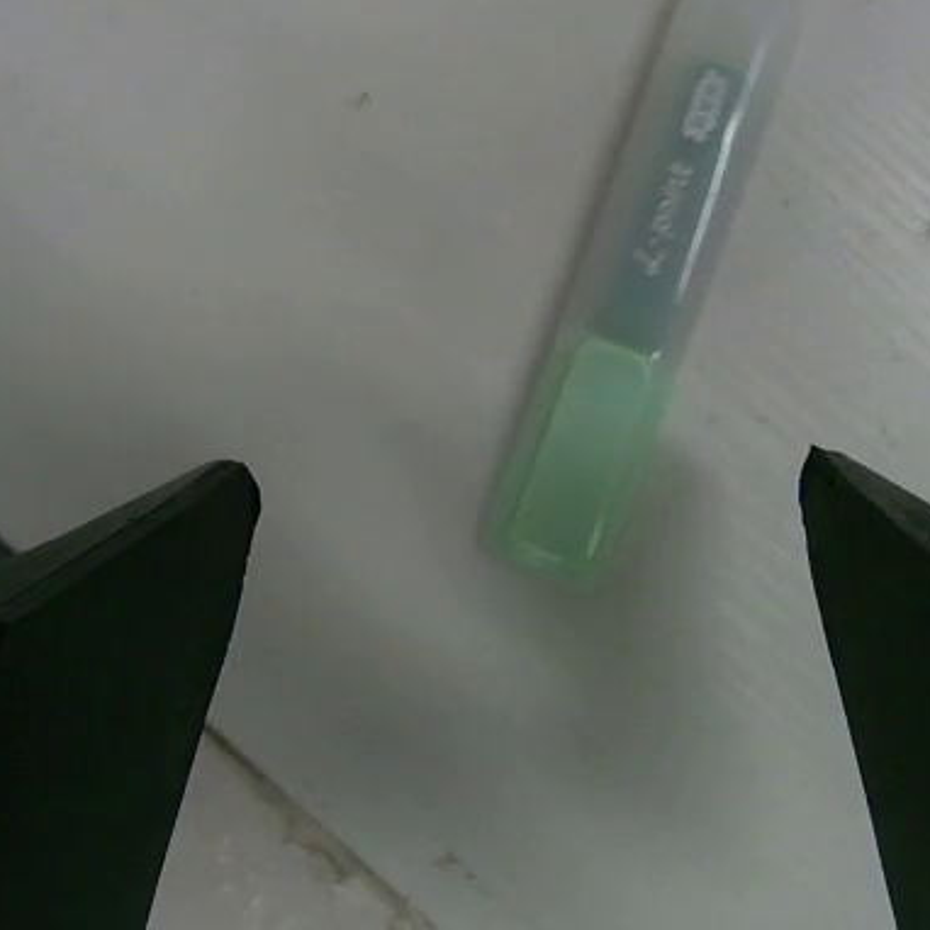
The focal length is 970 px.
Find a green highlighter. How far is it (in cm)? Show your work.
Position in the image: (600, 393)
Endpoints: (587, 251), (704, 293)
Span in the image = √((704 - 587)² + (293 - 251)²) = 124 px
Real span ≈ 2.4 cm
Distance = focal length · real span / span in the image = 970 · 2.4 / 124 = 18.8 cm
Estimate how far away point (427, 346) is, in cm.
18.6
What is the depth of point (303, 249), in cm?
18.8
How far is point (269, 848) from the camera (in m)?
0.187
